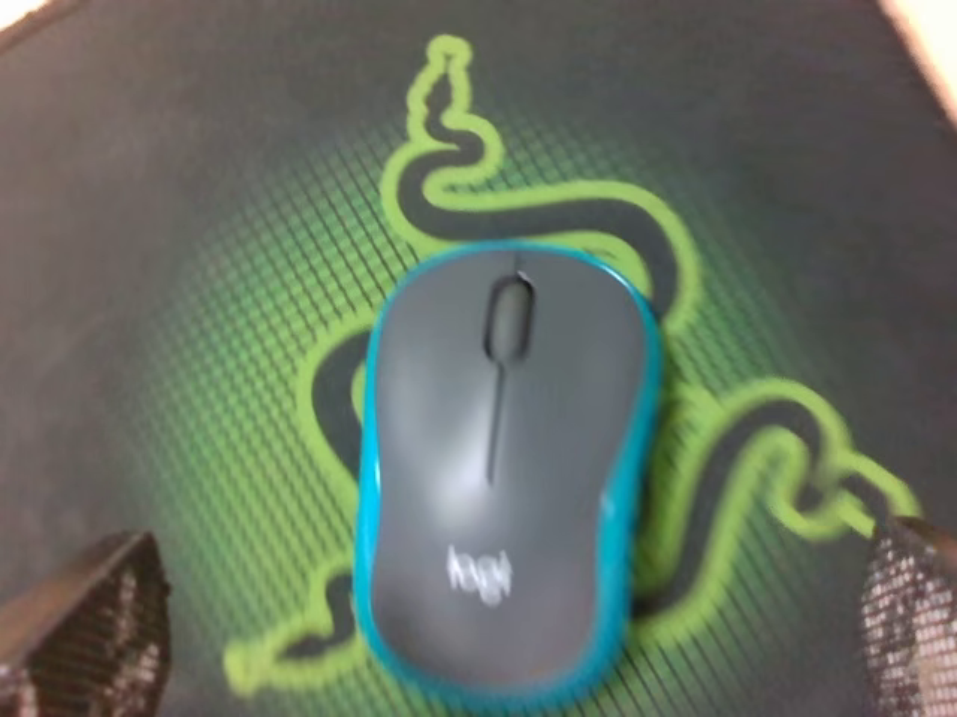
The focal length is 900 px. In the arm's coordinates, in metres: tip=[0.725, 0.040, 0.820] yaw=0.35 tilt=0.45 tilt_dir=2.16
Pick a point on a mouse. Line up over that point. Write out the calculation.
Mouse: pixel (510, 404)
Going straight down, the gripper lands at: (527, 545)
Offset right in the image ≈ -0.003 m
Offset up in the image ≈ 0.026 m
Image right, in the arm's axes = (cos(yaw), sin(yaw)) = (cos(0.35), sin(0.35)) = (0.939, 0.343)
Image up, in the arm's axes = (-sin(yaw), cos(yaw)) = (-0.343, 0.939)
Move = offset right * image right + offset up * image up = -0.003 * (0.939, 0.343) + 0.026 * (-0.343, 0.939) = (-0.012, 0.023) m
Goal = tip + move = (0.725, 0.040) + (-0.012, 0.023) = (0.713, 0.063) m
Distance to move = sqrt((-0.012)^2 + 0.023^2) = 0.026 m
Already lined up (within 0.02 m)? 0.026 >= 0.02, so no
